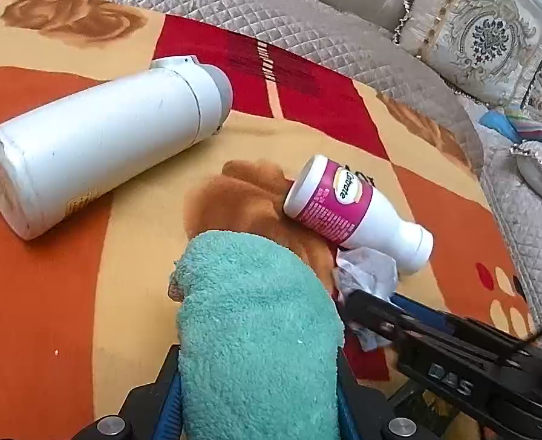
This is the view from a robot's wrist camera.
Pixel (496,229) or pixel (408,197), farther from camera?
pixel (496,229)
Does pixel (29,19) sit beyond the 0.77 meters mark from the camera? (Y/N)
N
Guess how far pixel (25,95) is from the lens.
0.245 meters
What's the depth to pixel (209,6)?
0.856 meters
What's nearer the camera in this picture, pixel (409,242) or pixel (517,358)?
pixel (517,358)
